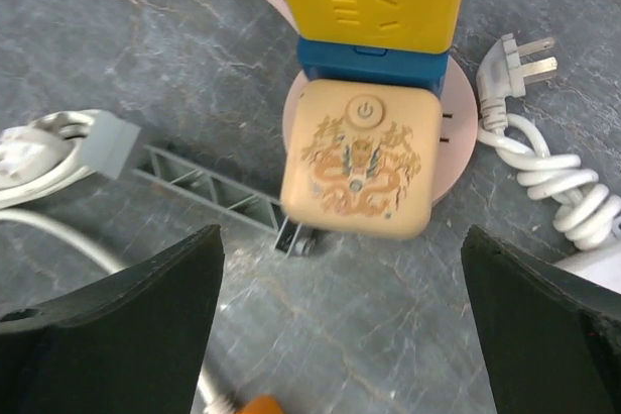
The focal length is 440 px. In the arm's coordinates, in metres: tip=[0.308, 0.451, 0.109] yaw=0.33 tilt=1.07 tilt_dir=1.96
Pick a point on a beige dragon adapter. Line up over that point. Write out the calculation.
Beige dragon adapter: pixel (356, 158)
Going straight down, the gripper lands at: (346, 235)
Offset right in the picture ≈ 0.004 m
Offset up in the picture ≈ 0.028 m
Picture right, in the arm's axes = (cos(yaw), sin(yaw)) = (cos(0.33), sin(0.33)) = (0.946, 0.324)
Picture up, in the arm's axes = (-sin(yaw), cos(yaw)) = (-0.324, 0.946)
Move = offset right × picture right + offset up × picture up = 0.004 × (0.946, 0.324) + 0.028 × (-0.324, 0.946) = (-0.005, 0.028) m
Goal = tip + move = (0.308, 0.451) + (-0.005, 0.028) = (0.303, 0.479) m
Distance to move = √((-0.005)² + 0.028²) = 0.028 m
Lined up before moving (within 0.02 m)? 0.028 ≥ 0.02, so no
